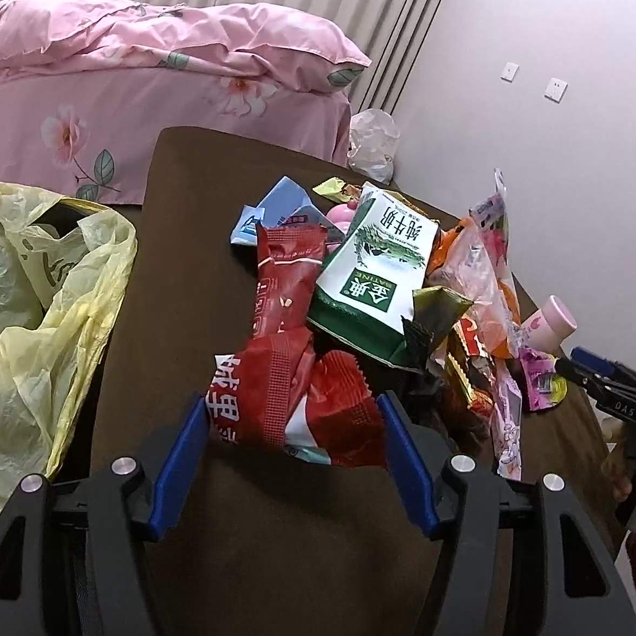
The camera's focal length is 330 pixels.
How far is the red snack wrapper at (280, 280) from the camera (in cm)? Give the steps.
Actual size ≈ 2.4 cm
Opposite edges: (258, 280), (314, 282)
Size in the image = √((314 - 258)² + (282 - 280)²) = 56 px
Depth = focal length · actual size / size in the image = 330 · 2.4 / 56 = 14.1 cm
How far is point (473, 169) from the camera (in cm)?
115.9
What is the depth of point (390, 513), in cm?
14.0
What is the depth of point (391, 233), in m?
0.217
